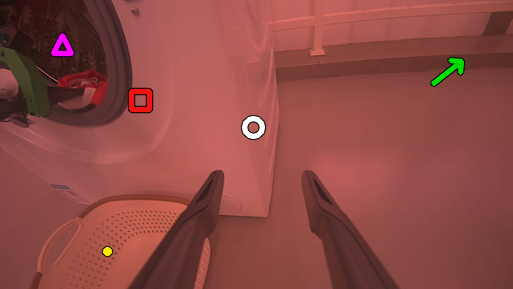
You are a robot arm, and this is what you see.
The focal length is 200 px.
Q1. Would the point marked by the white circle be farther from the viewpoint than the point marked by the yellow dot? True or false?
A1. false

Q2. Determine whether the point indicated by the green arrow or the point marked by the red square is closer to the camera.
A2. point marked by the red square

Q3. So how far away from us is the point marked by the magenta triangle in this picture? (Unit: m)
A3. 0.451

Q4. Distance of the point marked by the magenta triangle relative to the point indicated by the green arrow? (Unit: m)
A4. 1.284

